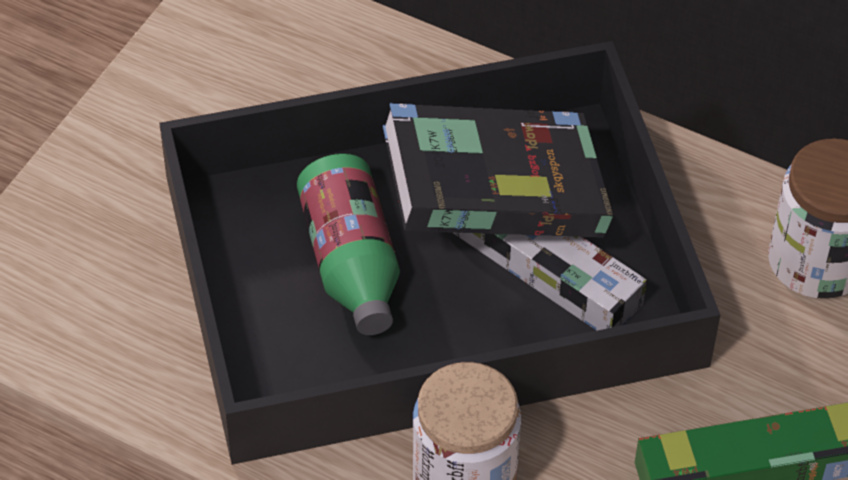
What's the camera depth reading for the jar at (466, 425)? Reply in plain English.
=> Around 1.69 m.
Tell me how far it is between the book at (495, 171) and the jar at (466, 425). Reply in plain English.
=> Looks like 0.25 m.
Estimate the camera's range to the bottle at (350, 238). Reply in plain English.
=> Looks like 1.86 m.
